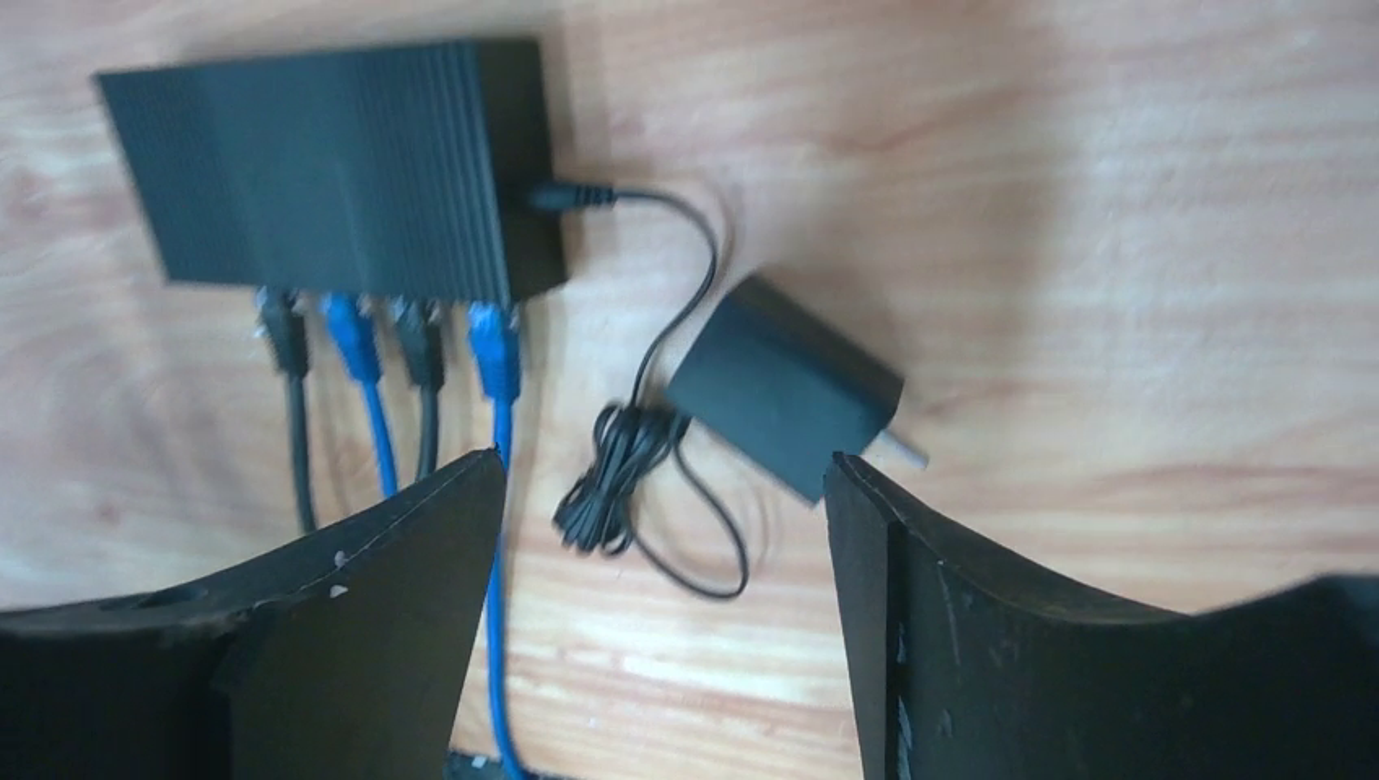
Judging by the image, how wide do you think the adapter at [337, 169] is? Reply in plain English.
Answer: I'd put it at 6.3 centimetres.
